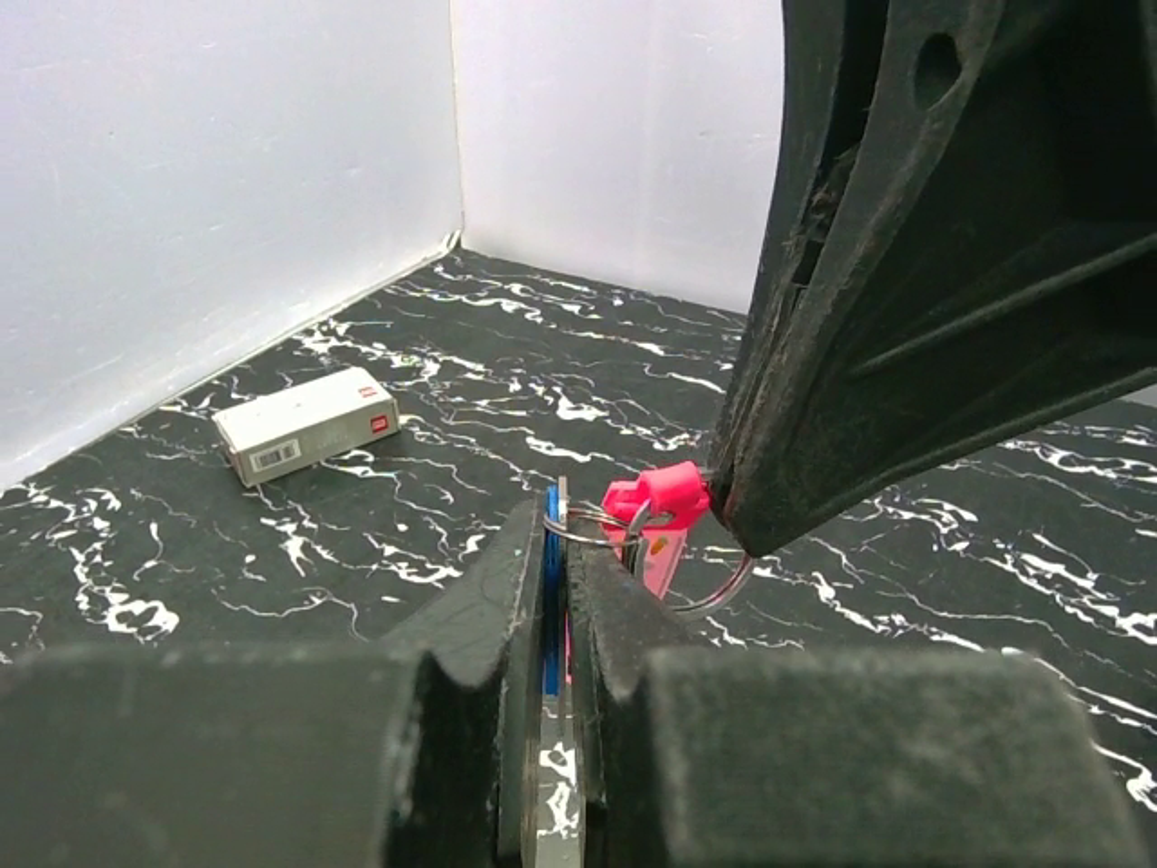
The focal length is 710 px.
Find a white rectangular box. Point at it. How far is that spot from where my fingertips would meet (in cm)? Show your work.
Where the fingertips would meet: pixel (556, 529), depth: about 14.9 cm
White rectangular box: pixel (282, 433), depth: about 47.0 cm
Forward = object depth - fingertip depth = 47.0 - 14.9 = 32.1 cm
Right of the fingertips: about -18.6 cm
Down from the fingertips: about -2.3 cm
Total distance = sqrt(forward^2 + right^2 + down^2) = sqrt(32.1^2 + (-18.6)^2 + (-2.3)^2) = 37.2 cm
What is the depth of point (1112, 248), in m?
0.106
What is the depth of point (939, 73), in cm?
9.6
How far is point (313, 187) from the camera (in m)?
0.674
